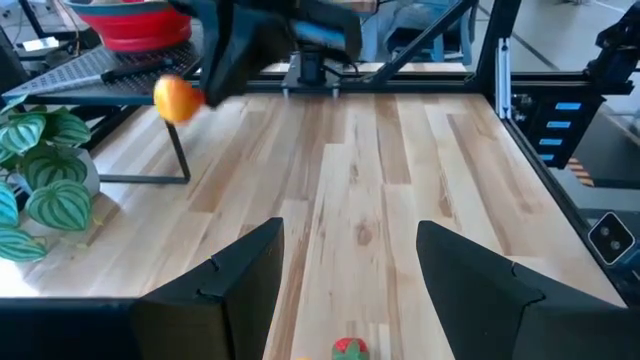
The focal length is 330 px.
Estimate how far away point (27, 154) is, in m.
0.371
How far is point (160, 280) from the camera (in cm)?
35.1
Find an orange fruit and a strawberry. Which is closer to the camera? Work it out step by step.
Orange fruit: pixel (178, 99), depth ≈ 21.7 cm
Strawberry: pixel (354, 345), depth ≈ 26.5 cm
Compare the depths: 21.7 < 26.5
Answer: orange fruit
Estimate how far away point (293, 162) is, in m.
0.517
